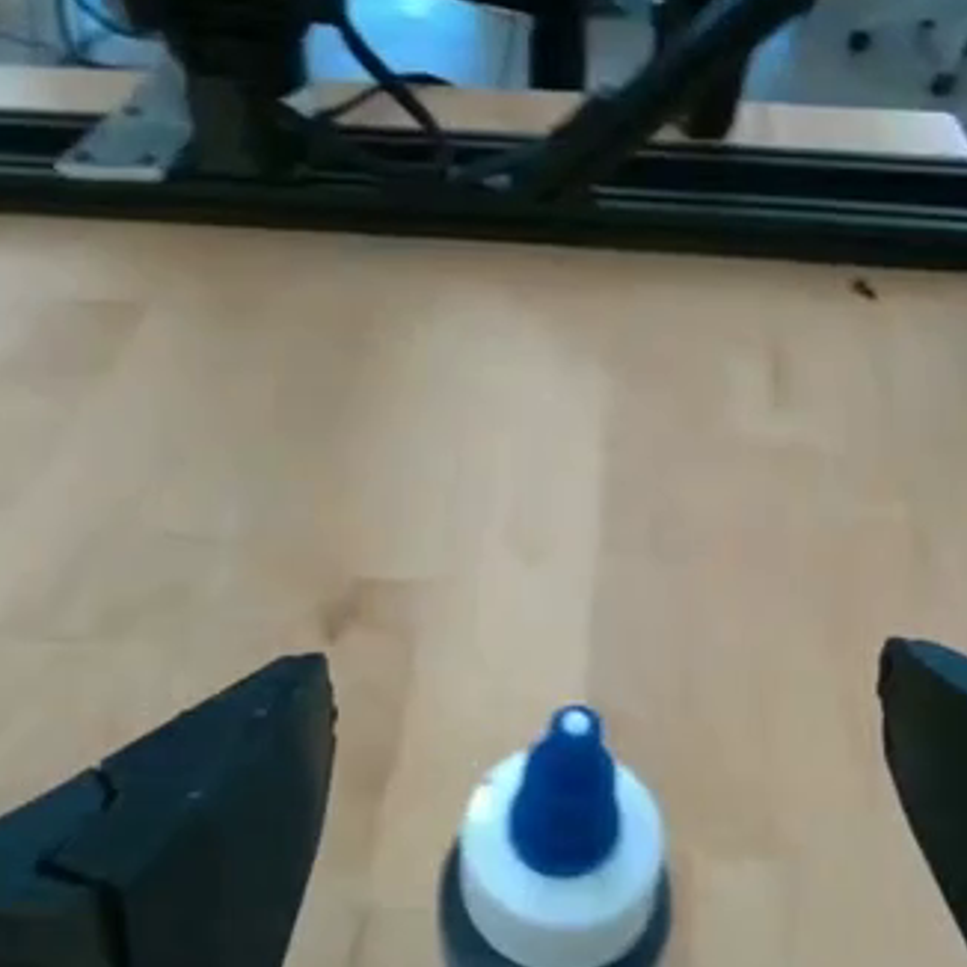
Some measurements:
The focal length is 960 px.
<question>Work out how much the end effector should move sideways and vertically to point at the blue-capped bottle. Give it in centimetres. Answer in JSON. Positive means right and up.</question>
<answer>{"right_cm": -0.5, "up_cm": -3.0}</answer>
<question>Range to the blue-capped bottle? Give it in centimetres. Answer in JSON.</question>
<answer>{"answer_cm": 12.0}</answer>
